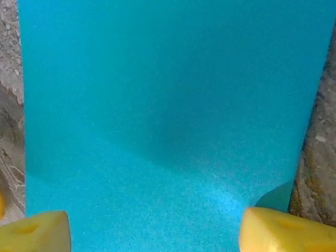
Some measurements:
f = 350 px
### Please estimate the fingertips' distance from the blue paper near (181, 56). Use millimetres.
about 45 millimetres

